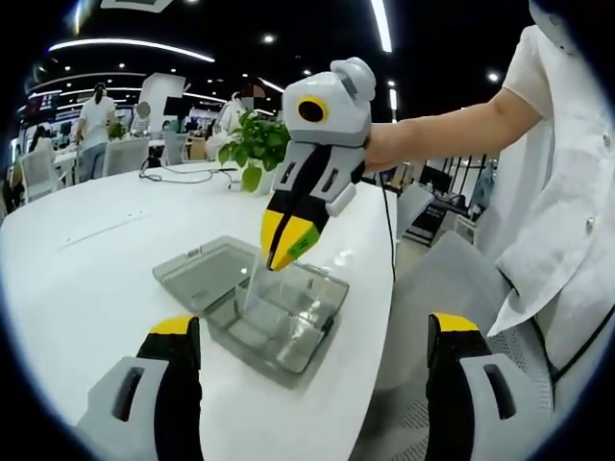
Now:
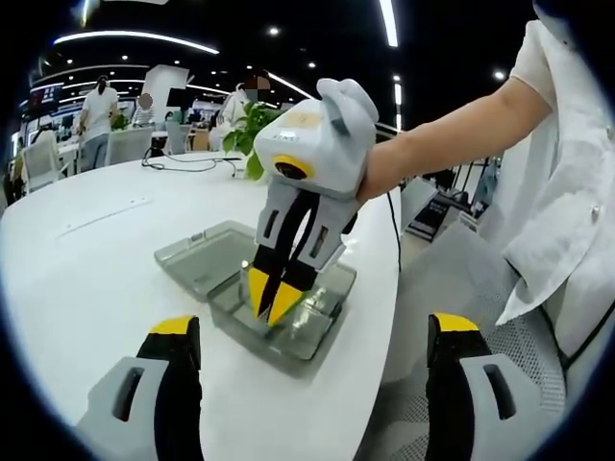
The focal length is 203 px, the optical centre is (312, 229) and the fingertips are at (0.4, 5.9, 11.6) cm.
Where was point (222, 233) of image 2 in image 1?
[218, 249]
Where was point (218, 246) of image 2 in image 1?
[214, 261]
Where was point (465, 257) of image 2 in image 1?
[459, 266]
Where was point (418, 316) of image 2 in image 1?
[411, 327]
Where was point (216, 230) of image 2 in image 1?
[212, 245]
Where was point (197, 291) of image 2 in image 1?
[194, 306]
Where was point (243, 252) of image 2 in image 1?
[238, 266]
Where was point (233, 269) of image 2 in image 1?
[229, 285]
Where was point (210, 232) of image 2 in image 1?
[207, 248]
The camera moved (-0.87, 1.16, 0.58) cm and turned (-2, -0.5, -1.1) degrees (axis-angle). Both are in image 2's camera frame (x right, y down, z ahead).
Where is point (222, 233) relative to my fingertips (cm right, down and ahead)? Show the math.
Same point in image 1: (218, 249)
Lens distortion: small
Without the rotation = (218, 249) rotated by (2, 0.5, 1.1) degrees = (220, 240)
Shift in y = 240 − 233 = 7 px, too small to triangulate
Depth ≈ 31.3 cm
Right of the camera ≈ -14.8 cm
Down from the camera ≈ 0.7 cm
Offset = (right, down, depth) − fingertips = (-14.8, 0.7, 31.3) − (0.4, 5.9, 11.6) = (-15.2, -5.2, 19.7) cm
Between the fingers? no
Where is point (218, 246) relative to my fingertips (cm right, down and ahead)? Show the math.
Same point in image 1: (214, 261)
Lens distortion: small
Without the rotation = (214, 261) rotated by (2, 0.5, 1.1) degrees = (216, 252)
Shift in y = 252 − 246 = 6 px, too small to triangulate
Depth ≈ 28.1 cm
Right of the camera ≈ -14.0 cm
Down from the camera ≈ 2.5 cm
Offset = (right, down, depth) − fingertips = (-14.0, 2.5, 28.1) − (0.4, 5.9, 11.6) = (-14.4, -3.4, 16.5) cm
Between the fingers? no
